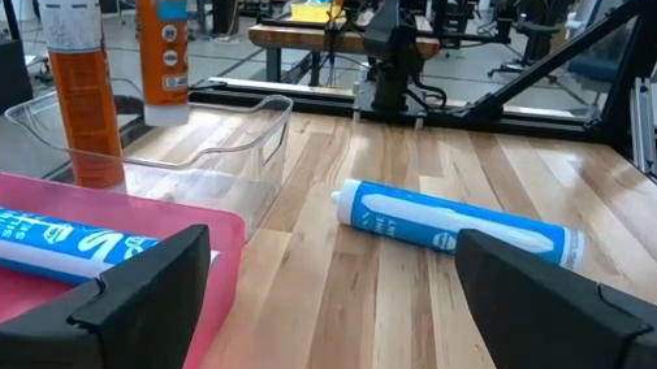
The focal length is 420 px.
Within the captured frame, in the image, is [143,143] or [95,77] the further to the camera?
[143,143]

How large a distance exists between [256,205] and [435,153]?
12.09 inches

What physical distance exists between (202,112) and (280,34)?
923 millimetres

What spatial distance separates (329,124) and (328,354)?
490 millimetres

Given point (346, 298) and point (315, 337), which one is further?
point (346, 298)

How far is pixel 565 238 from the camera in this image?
1.199 ft

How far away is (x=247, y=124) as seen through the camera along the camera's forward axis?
711mm

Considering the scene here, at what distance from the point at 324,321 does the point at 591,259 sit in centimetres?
28.1

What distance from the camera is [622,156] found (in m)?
0.682

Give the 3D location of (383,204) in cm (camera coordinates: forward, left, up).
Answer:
(41.4, -5.2, -1.9)

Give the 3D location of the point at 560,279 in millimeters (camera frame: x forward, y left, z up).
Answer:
(79, -42, -17)

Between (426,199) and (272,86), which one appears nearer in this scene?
(426,199)

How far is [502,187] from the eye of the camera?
55.7 centimetres

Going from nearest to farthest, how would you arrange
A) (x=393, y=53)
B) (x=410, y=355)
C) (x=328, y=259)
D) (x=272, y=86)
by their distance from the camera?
(x=410, y=355)
(x=328, y=259)
(x=393, y=53)
(x=272, y=86)

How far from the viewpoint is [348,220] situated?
0.431 m

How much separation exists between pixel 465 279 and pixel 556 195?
1.674ft

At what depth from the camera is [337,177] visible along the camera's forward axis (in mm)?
555

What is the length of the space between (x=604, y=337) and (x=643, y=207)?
0.580 m

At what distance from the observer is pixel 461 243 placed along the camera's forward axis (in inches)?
4.29

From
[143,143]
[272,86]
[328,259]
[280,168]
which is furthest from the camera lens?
[272,86]

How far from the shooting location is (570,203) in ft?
1.746

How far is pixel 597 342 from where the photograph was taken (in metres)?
0.067

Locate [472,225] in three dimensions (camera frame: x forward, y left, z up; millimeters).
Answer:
(387, -129, -37)
